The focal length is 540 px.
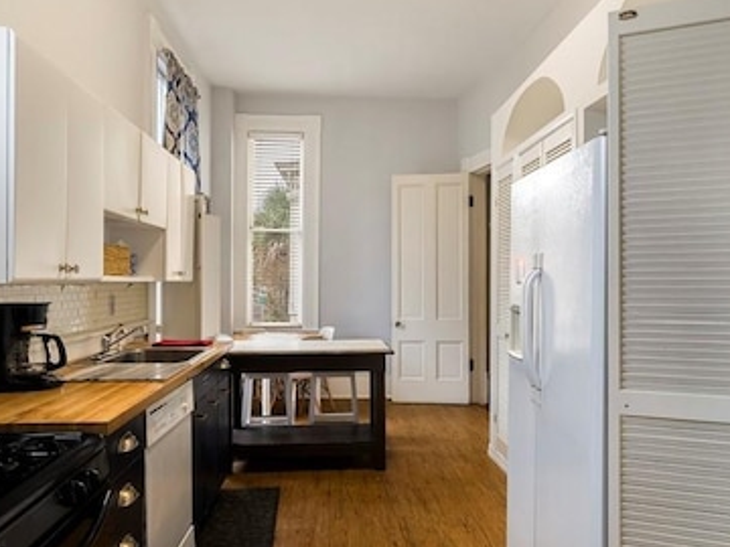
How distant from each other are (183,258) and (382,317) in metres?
2.68

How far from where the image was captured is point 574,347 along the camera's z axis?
1809mm

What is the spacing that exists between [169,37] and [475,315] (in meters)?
3.70

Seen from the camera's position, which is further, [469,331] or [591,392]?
[469,331]

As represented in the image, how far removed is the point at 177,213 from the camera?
337 centimetres

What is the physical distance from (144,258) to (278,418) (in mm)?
1675

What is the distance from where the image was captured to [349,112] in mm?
5836

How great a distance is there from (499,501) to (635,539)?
1.60m

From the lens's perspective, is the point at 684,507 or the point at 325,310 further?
the point at 325,310

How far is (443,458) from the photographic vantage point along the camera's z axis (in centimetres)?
388

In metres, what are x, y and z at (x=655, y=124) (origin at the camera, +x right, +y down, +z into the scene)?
(0.87, -0.44, 1.63)

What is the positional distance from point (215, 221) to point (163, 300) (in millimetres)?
803

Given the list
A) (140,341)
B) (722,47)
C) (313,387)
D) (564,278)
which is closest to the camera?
(722,47)

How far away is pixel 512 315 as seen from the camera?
265 centimetres

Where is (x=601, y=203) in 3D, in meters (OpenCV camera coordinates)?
(0.72, -0.21, 1.67)

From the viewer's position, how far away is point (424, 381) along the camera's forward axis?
5.53 meters

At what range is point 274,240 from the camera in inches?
229

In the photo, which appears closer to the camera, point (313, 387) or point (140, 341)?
point (140, 341)

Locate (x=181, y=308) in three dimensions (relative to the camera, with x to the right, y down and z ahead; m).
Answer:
(-1.42, 0.28, 4.19)

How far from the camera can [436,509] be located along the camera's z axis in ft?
9.93

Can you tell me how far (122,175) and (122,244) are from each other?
539mm

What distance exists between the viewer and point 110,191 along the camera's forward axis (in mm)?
2305

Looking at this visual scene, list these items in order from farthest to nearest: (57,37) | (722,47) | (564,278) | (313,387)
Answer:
1. (313,387)
2. (57,37)
3. (564,278)
4. (722,47)
